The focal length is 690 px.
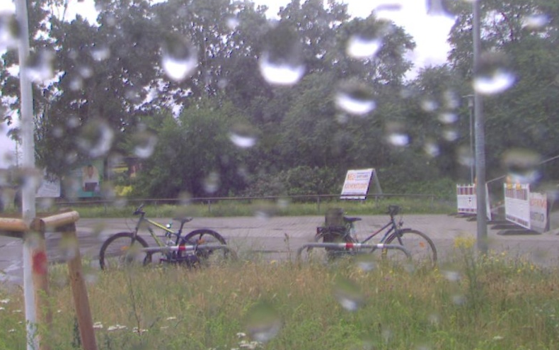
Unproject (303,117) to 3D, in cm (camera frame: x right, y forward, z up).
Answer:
(136, 4293, 336)

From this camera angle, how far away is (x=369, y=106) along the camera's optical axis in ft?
140

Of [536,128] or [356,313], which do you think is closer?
[356,313]

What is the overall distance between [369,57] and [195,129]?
1303cm

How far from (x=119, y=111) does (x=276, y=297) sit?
42.8 m

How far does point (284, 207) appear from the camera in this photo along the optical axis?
109ft

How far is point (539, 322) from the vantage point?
18.0ft

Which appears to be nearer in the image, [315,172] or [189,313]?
[189,313]

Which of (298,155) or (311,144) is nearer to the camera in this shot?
(311,144)

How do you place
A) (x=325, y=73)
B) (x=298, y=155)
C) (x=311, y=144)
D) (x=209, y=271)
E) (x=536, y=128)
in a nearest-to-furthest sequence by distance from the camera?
(x=209, y=271) → (x=536, y=128) → (x=311, y=144) → (x=298, y=155) → (x=325, y=73)

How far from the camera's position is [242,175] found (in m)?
43.9

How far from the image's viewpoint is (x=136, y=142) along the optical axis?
43.3 meters

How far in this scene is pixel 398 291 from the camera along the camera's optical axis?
22.8 ft

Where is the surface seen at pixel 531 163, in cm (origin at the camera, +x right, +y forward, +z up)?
(1496, 4326, 63)

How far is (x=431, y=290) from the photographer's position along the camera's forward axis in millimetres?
6858

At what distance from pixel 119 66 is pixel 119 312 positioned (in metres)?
45.4

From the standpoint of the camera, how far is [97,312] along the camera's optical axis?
6.03 meters

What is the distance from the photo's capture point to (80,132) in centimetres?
4790

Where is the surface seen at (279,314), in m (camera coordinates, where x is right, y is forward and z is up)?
(-0.01, 6.42, -1.24)

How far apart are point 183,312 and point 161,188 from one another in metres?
35.3

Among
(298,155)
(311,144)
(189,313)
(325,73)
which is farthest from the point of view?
(325,73)

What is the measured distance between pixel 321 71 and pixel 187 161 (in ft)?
63.5

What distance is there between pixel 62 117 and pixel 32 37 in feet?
158
